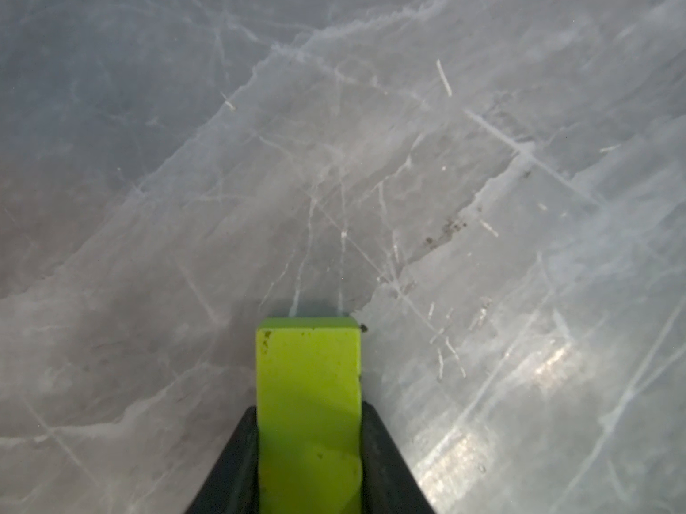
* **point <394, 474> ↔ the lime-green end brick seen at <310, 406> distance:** 1.0in
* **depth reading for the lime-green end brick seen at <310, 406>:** 3.3in
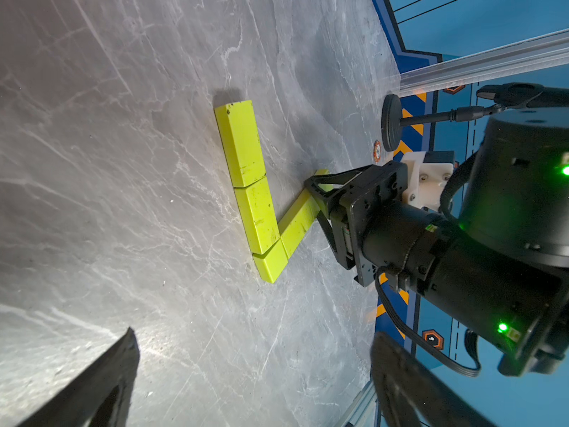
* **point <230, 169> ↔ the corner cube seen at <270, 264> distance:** 3.6in
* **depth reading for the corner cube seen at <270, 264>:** 9.0in
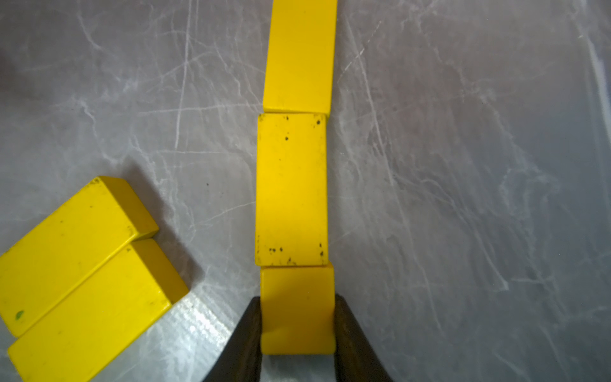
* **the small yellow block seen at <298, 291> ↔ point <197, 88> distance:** 4.2in
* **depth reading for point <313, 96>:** 3.9in
